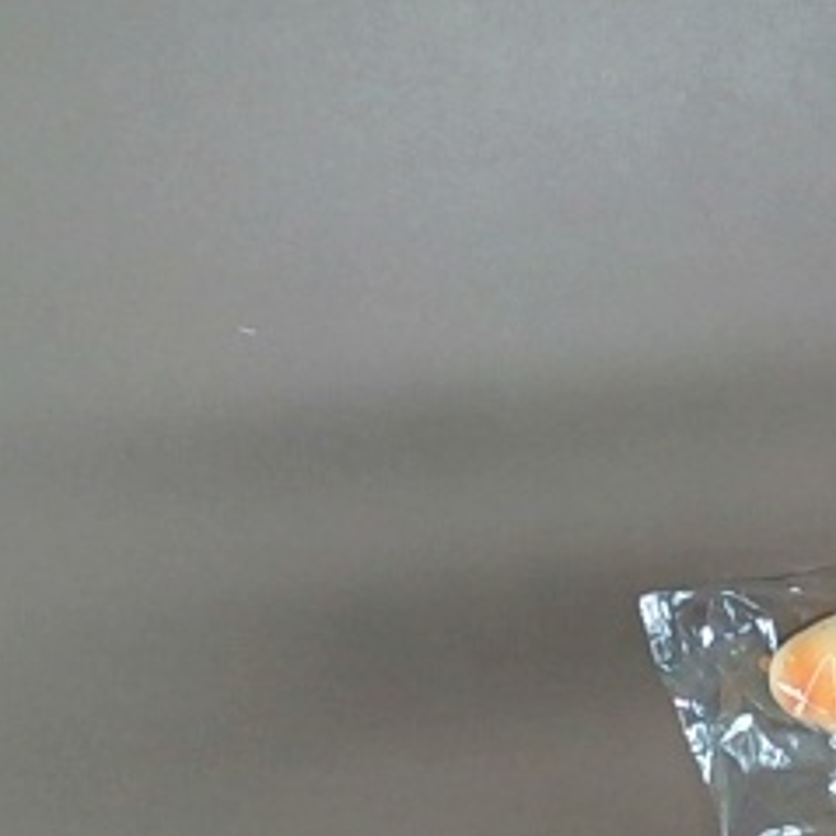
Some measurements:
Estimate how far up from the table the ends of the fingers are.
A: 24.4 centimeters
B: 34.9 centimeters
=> B
